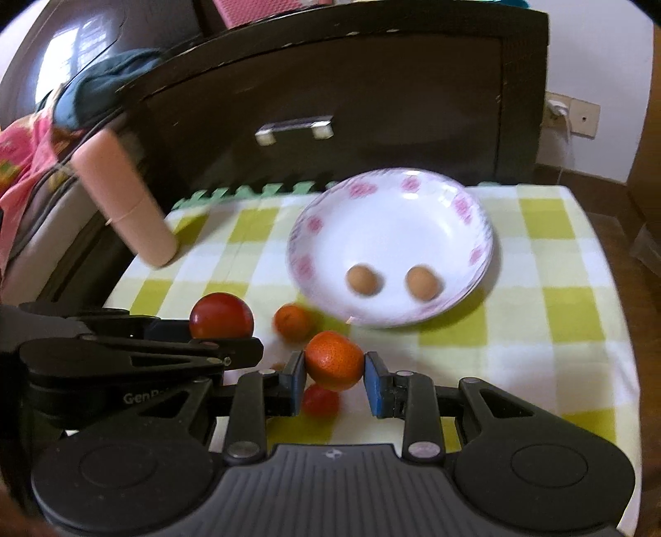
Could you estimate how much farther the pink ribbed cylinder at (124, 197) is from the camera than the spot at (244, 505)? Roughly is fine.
about 237 millimeters
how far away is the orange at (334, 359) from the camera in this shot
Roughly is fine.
about 136 millimeters
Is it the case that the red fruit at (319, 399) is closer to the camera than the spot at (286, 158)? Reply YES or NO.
YES
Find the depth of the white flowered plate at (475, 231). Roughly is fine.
about 252 millimeters
